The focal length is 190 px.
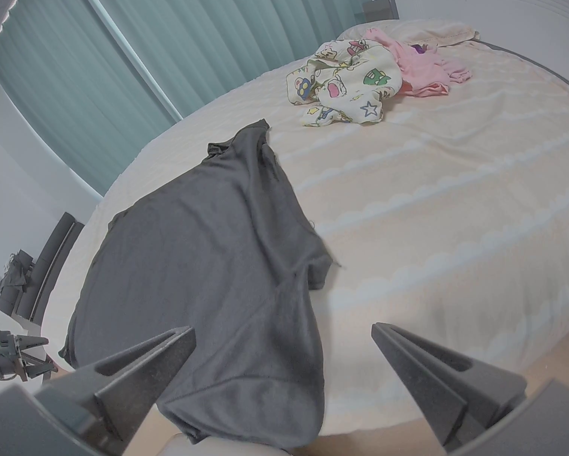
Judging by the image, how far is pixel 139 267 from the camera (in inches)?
10.73

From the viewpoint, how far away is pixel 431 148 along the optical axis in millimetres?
196

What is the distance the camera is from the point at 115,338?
0.203 metres

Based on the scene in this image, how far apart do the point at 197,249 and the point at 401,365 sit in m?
0.242

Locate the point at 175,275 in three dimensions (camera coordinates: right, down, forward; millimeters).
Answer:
(-143, 62, 228)

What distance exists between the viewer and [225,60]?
3.773ft

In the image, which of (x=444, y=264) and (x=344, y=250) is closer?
(x=444, y=264)

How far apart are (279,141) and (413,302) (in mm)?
320

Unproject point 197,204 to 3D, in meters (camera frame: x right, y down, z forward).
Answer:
(-0.147, -0.040, 0.309)

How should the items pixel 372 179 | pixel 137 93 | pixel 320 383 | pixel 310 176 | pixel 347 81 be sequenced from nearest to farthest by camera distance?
pixel 320 383
pixel 372 179
pixel 310 176
pixel 347 81
pixel 137 93

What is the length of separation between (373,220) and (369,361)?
0.402ft

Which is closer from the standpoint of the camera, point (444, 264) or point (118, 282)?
point (444, 264)

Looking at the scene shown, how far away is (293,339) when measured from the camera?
0.434ft

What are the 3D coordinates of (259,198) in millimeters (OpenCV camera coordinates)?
(-30, -35, 230)

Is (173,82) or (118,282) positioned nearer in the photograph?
(118,282)

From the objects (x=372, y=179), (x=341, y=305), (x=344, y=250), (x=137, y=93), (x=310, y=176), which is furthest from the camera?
(x=137, y=93)

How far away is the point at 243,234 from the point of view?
0.225 meters

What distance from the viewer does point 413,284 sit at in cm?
13.1

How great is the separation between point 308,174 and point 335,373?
224 millimetres

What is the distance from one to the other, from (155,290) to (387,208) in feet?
0.990

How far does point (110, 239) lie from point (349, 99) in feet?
2.064

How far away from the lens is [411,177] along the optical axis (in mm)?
188

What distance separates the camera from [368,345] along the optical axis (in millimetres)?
119
